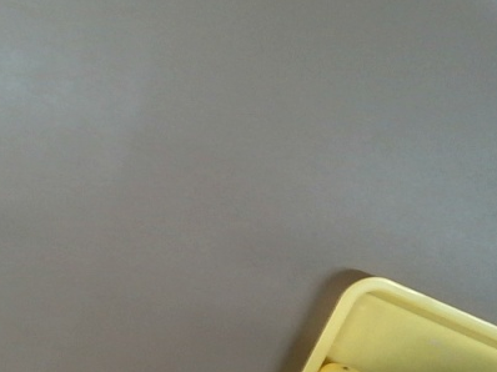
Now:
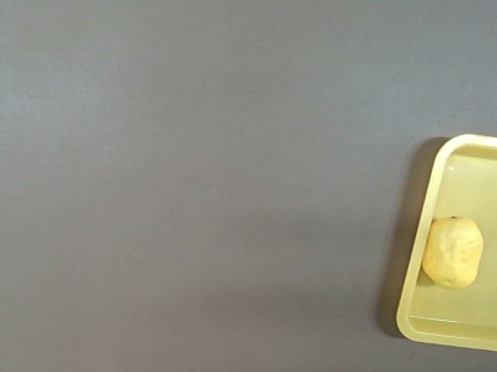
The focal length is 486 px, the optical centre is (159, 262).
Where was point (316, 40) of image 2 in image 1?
[244, 119]
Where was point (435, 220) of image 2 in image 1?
[327, 362]
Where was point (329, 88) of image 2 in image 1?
[245, 177]
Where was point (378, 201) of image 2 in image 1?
[270, 321]
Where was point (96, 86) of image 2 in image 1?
out of view
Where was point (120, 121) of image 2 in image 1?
[0, 145]
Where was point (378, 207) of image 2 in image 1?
[268, 328]
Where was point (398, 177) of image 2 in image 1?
[300, 302]
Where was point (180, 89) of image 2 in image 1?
[76, 129]
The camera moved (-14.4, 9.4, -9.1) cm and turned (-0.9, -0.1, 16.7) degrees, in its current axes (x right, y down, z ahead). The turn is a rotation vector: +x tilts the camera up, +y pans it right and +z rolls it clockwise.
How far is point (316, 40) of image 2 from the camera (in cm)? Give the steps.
In image 1: (244, 119)
Lens distortion: small
Corrected for the turn = (244, 119) rotated by (0.9, 0.1, -16.7) degrees = (199, 92)
Shift in x = 199 - 316 = -117 px
Pixels from centre = 199 - 159 = 40 px
Depth = (focal length * move right - pixels from centre * move ahead) / shift = (486 * (-14.4) - 40 * (-9.1)) / (-117) = (-6998.4 - (-364)) / (-117) = -6634.4 / (-117) = 56.7 cm
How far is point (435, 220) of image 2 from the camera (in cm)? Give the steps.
In image 1: (327, 362)
Lens distortion: small
Corrected for the turn = (327, 362) rotated by (0.9, 0.1, -16.7) degrees = (348, 302)
Shift in x = 348 - 435 = -87 px
Pixels from centre = 348 - 159 = 189 px
Depth = (focal length * move right - pixels from centre * move ahead) / shift = (486 * (-14.4) - 189 * (-9.1)) / (-87) = (-6998.4 - (-1719.9)) / (-87) = -5278.5 / (-87) = 60.7 cm
